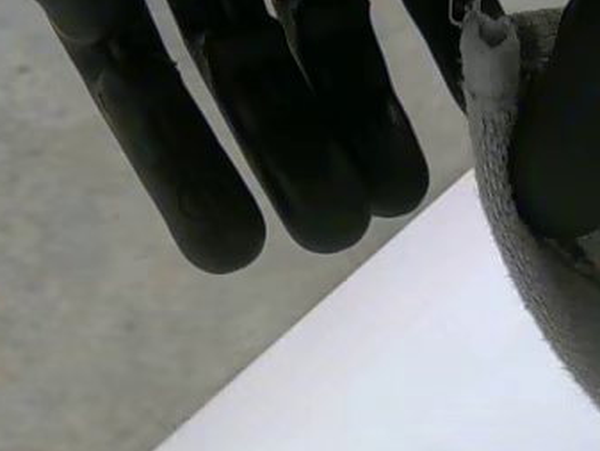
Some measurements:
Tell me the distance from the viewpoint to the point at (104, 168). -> Around 24.9 in.
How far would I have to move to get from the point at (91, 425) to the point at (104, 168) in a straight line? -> Around 8.8 in.
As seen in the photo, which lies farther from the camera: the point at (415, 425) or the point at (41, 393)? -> The point at (41, 393).
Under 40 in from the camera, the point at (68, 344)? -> Yes.
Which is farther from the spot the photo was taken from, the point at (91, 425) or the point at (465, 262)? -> The point at (91, 425).
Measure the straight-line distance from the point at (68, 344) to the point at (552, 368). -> Around 16.9 in.
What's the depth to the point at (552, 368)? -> Around 14.1 in.
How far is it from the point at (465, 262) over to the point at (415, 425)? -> Around 7.1 in.
